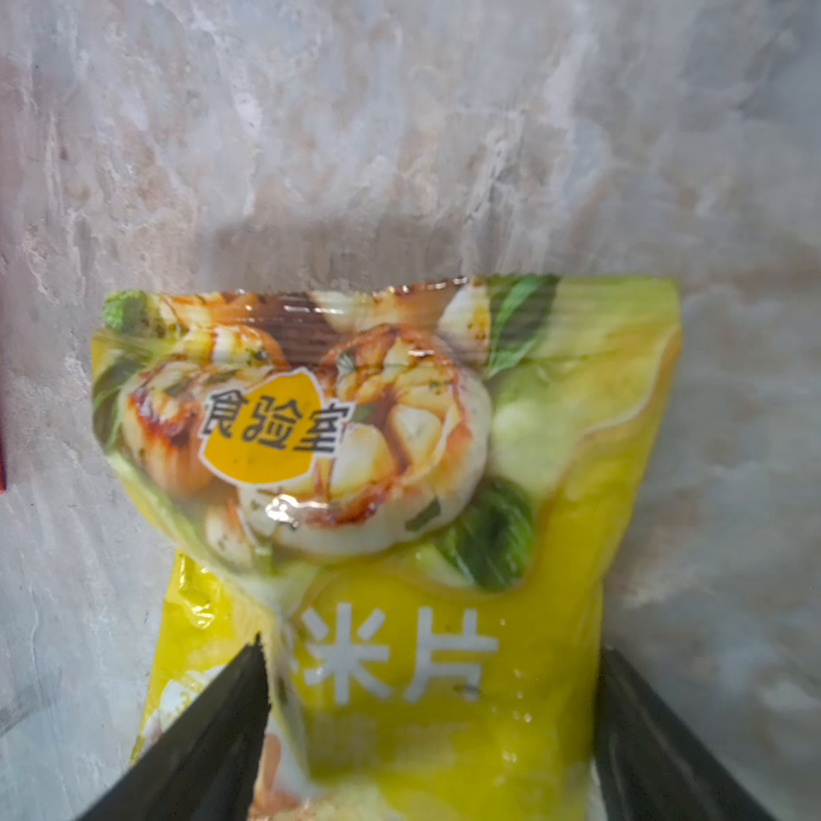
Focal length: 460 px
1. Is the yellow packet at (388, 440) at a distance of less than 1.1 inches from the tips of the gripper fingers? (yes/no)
No
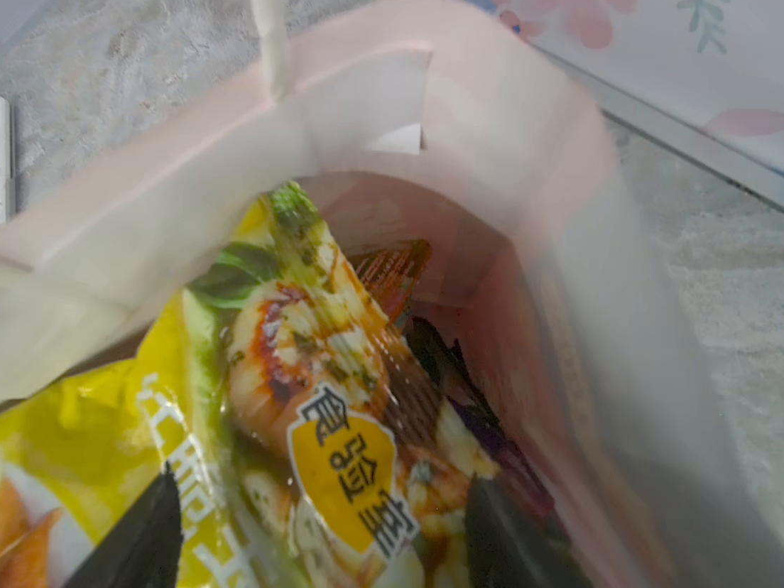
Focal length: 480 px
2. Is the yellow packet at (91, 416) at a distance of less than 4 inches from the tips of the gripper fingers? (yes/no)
Yes
